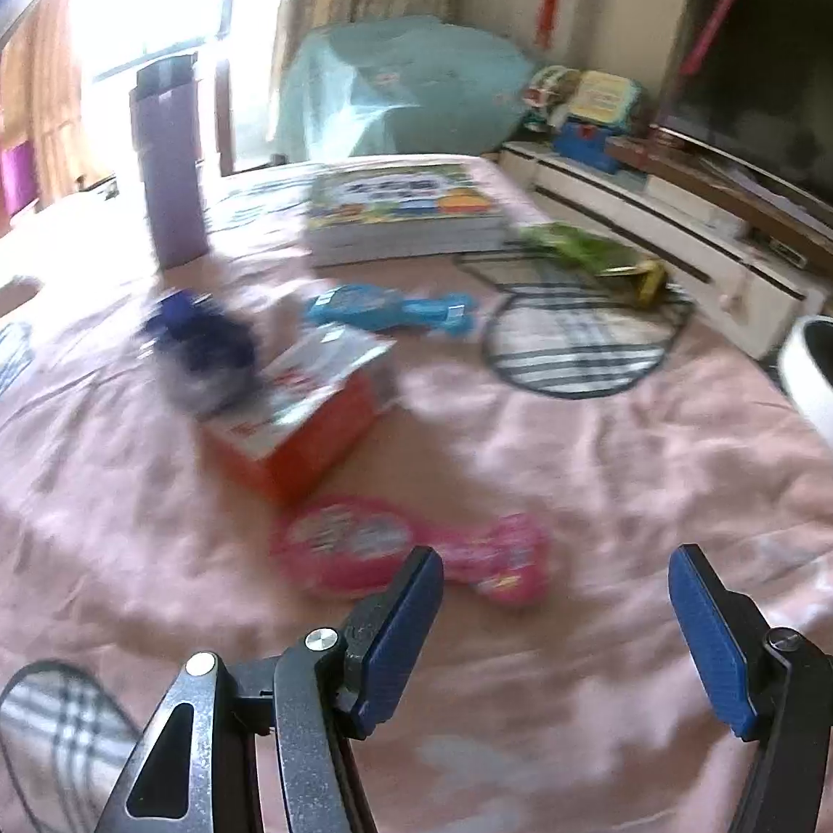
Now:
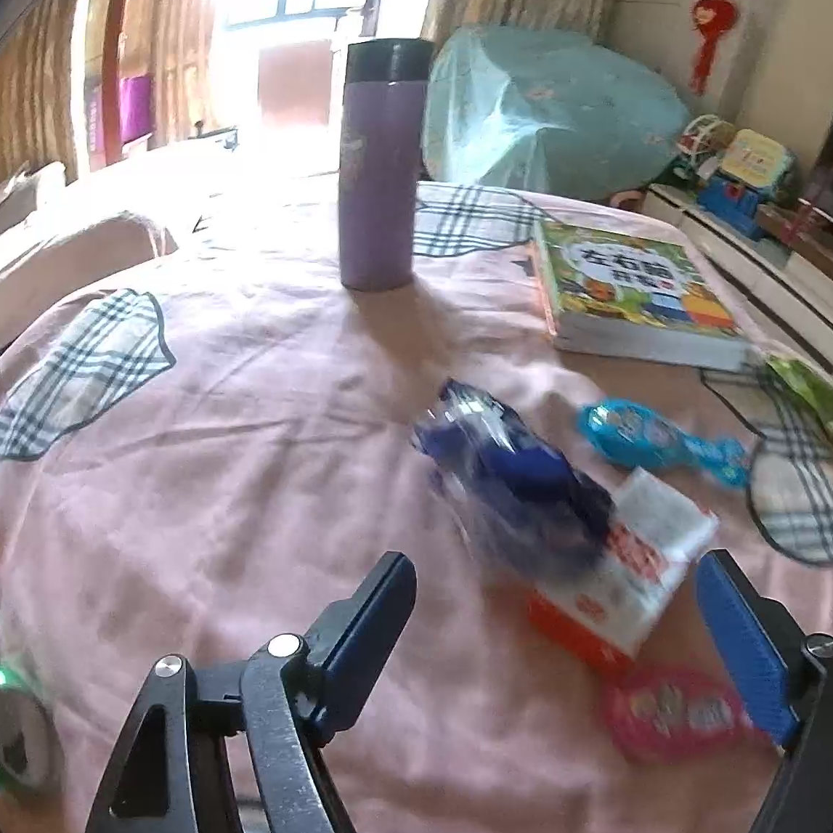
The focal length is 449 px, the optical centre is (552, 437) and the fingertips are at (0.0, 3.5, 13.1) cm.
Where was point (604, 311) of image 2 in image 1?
[344, 221]
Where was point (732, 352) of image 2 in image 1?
[486, 231]
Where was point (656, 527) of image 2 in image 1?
[325, 361]
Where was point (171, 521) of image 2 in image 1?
[20, 464]
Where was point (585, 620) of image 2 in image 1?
[237, 442]
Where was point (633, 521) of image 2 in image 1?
[306, 361]
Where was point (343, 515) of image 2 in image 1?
[120, 424]
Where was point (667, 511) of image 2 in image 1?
[341, 347]
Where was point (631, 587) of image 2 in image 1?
[285, 409]
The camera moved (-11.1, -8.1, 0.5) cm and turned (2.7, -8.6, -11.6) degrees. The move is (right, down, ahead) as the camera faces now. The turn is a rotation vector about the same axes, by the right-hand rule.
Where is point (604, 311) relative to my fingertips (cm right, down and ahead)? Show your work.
In image 1: (344, 221)
Lens distortion: too large to triangulate
Depth ≈ 29.6 cm
Right of the camera ≈ 3.6 cm
Down from the camera ≈ -8.6 cm
Offset = (right, down, depth) − fingertips = (3.6, -8.6, 29.6) − (0.0, 3.5, 13.1) = (3.6, -12.1, 16.5) cm
Would the fingertips close on that exact spot? no
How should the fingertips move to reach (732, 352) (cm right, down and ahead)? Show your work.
In image 1: (486, 231)
Lens distortion: too large to triangulate
Depth ≈ 32.6 cm
Right of the camera ≈ 14.1 cm
Down from the camera ≈ -6.6 cm
Offset = (right, down, depth) − fingertips = (14.1, -6.6, 32.6) − (0.0, 3.5, 13.1) = (14.1, -10.1, 19.5) cm
Would the fingertips close on that exact spot? no
